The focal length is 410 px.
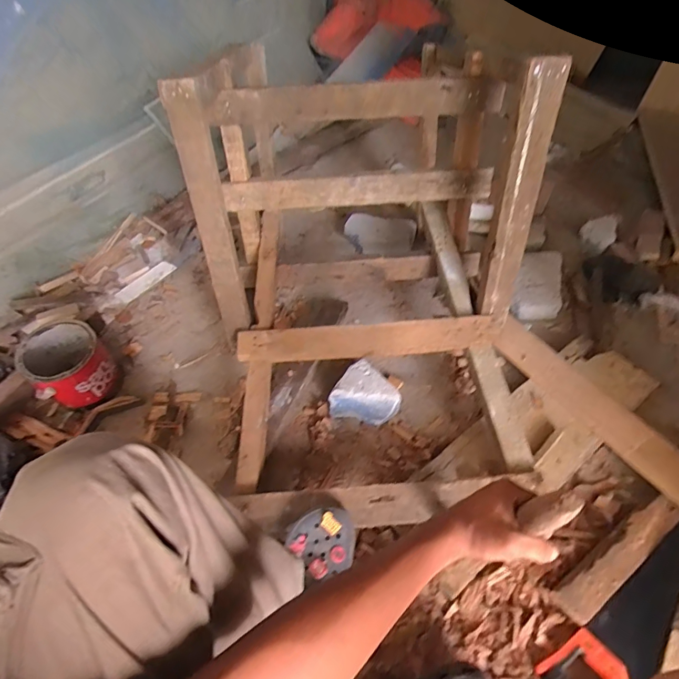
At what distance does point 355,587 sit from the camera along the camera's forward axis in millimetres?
361

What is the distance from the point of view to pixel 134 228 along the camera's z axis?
129.6 centimetres

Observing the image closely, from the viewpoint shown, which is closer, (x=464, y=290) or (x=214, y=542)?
(x=214, y=542)

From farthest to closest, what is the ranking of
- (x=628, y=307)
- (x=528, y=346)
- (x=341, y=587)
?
(x=628, y=307) → (x=528, y=346) → (x=341, y=587)

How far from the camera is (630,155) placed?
1.55 metres

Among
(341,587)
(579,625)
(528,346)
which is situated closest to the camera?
(341,587)

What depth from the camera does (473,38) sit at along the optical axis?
210.8 cm

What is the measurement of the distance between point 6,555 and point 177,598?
0.11 meters

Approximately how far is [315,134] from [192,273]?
842mm

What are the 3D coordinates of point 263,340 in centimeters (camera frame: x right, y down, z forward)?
(-15.2, 0.3, 81.1)

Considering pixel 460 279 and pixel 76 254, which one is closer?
pixel 460 279

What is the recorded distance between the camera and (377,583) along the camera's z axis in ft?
1.20

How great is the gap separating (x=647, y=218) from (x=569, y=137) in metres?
0.58

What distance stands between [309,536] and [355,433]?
0.932ft

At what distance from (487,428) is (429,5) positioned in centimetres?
231.1

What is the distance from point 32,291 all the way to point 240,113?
2.477 feet

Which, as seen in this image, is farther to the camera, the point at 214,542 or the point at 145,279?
the point at 145,279

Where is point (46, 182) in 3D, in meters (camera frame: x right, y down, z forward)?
(-0.852, -0.458, 1.187)

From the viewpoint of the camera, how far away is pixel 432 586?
69.8 cm

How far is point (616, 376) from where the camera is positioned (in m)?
0.91

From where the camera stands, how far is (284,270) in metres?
0.96

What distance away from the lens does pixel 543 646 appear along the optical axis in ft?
2.10

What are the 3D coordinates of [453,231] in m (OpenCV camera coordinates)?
(0.265, -0.252, 0.951)
